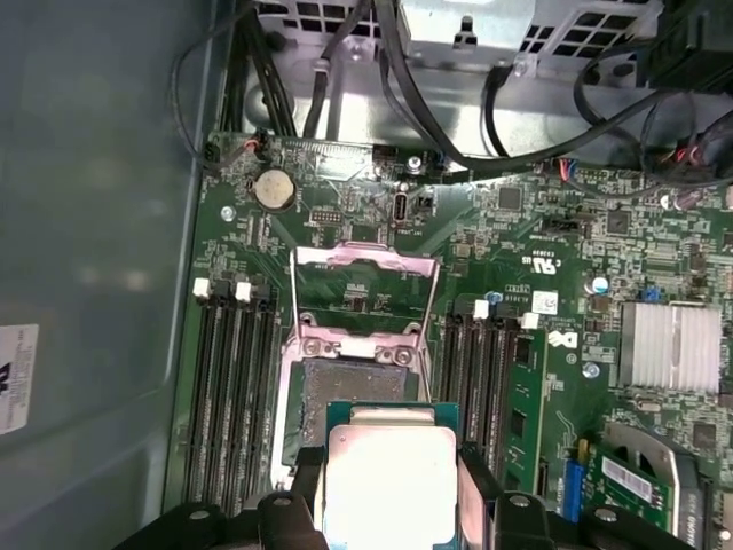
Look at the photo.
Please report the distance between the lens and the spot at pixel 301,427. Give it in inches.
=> 9.0
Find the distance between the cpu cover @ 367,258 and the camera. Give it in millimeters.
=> 239
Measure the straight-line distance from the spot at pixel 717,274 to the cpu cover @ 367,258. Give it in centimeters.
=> 18.4
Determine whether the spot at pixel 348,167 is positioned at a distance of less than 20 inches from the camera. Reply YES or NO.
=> YES
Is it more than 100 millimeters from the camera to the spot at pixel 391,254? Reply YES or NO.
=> YES
